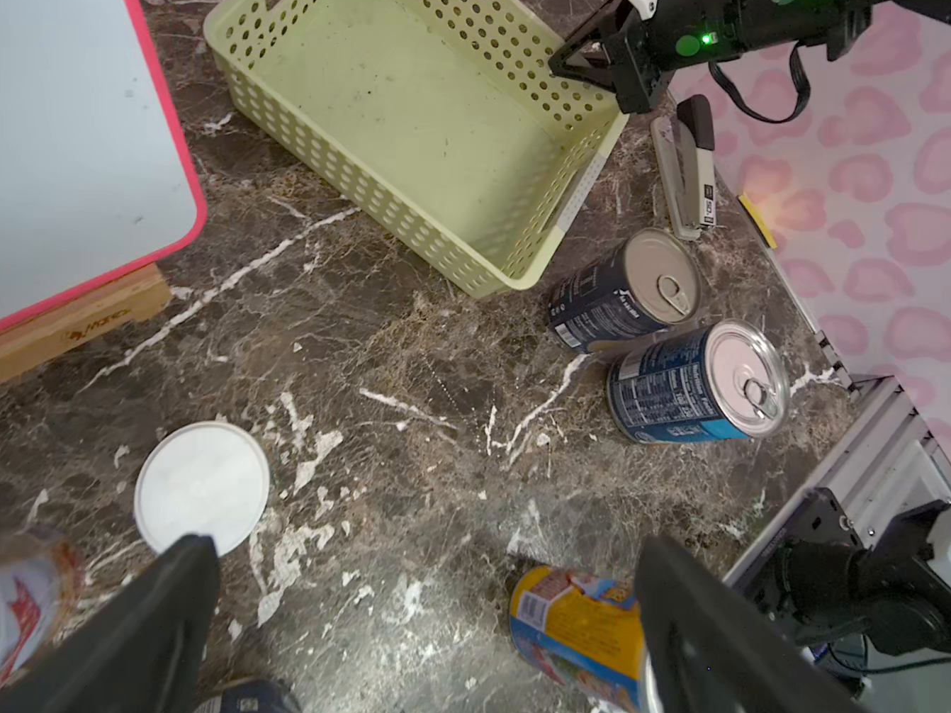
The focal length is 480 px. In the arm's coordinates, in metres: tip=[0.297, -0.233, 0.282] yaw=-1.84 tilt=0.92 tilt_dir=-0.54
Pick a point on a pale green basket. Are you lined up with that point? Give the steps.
Pale green basket: at (409, 87)
Spot straight below the gripper: (297, 523)
Error right in the image ≈ 0.067 m
Error up in the image ≈ 0.364 m
Image right, in the arm's axes = (cos(yaw), sin(yaw)) = (cos(-1.84), sin(-1.84)) = (-0.266, -0.964)
Image up, in the arm's axes = (-sin(yaw), cos(yaw)) = (0.964, -0.266)
Move = error right × image right + error up × image up = 0.067 × (-0.266, -0.964) + 0.364 × (0.964, -0.266) = (0.333, -0.161) m
Goal = tip + move = (0.297, -0.233) + (0.333, -0.161) = (0.630, -0.394) m
Length of the move = √(0.333² + (-0.161)²) = 0.370 m
Lined up (within 0.02 m)? 0.370 ≥ 0.02, so no
